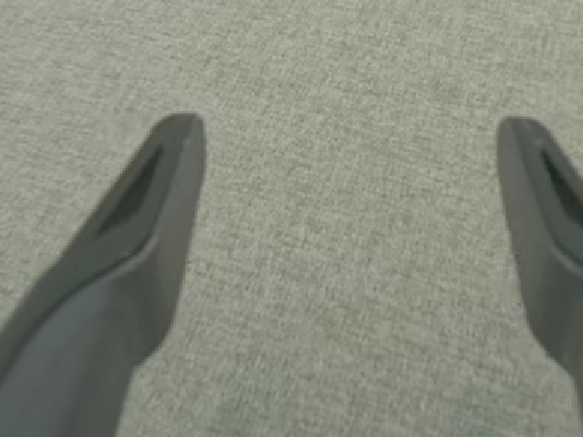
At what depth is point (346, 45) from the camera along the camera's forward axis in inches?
7.95

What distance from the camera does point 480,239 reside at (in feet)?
0.553

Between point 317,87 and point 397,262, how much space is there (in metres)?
0.055

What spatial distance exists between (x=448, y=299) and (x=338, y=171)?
41mm

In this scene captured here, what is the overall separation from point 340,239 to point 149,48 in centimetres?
8.2

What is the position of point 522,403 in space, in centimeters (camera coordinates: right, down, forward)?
(4.6, 3.6, 15.2)

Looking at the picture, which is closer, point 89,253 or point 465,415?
point 89,253

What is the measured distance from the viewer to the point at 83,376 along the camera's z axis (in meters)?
0.075

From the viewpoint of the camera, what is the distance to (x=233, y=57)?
203mm

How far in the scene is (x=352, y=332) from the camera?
0.530 ft

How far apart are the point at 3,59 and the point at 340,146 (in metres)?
0.103

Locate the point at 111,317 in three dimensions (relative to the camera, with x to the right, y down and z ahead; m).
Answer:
(-0.018, 0.010, 0.080)

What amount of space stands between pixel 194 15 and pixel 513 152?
0.142 meters

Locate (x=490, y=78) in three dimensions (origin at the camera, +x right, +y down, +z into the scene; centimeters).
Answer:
(5.4, -3.8, 19.2)

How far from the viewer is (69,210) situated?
0.181m

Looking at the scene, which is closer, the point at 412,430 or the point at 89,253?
the point at 89,253

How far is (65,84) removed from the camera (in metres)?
0.204

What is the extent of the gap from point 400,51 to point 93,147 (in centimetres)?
8.6

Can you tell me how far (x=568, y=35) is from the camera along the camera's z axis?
198 mm

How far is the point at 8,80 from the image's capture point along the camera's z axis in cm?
20.7
